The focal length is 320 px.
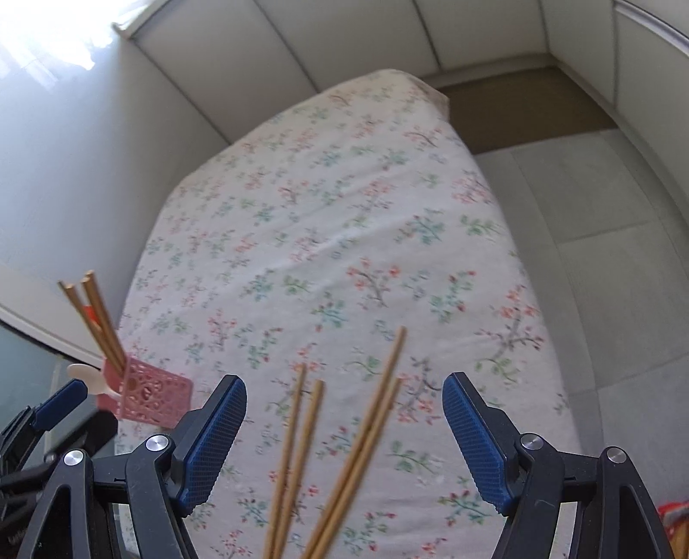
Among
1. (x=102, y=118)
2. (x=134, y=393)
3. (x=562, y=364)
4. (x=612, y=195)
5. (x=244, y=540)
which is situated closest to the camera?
(x=244, y=540)

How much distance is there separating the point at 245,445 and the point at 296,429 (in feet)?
0.212

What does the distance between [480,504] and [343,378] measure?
0.522 feet

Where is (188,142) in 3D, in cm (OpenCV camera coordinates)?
(-50.1, -47.0, 85.5)

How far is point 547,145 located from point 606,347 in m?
0.515

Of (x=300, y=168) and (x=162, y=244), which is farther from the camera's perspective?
(x=162, y=244)

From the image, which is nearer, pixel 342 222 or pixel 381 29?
pixel 342 222

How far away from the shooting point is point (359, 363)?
0.276 metres

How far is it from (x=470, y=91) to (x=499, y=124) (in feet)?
0.690

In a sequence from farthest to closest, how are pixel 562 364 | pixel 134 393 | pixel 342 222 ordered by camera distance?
pixel 562 364 → pixel 342 222 → pixel 134 393

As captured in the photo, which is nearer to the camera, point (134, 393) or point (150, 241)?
point (134, 393)

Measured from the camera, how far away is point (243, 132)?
1009 mm

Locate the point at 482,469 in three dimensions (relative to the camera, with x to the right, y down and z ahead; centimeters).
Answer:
(3.2, 4.2, 6.2)

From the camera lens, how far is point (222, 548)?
23.8cm

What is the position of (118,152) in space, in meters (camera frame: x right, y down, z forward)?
(-0.577, -0.349, 0.607)

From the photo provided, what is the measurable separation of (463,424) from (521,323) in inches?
7.20

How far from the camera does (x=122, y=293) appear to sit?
0.592 m

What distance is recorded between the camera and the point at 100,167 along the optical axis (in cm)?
55.4

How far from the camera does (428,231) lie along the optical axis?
300 mm

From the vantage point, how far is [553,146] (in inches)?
24.43

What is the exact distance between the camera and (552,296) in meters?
0.503

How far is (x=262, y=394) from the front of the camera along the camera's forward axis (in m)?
0.305

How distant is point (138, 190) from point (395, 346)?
761 millimetres
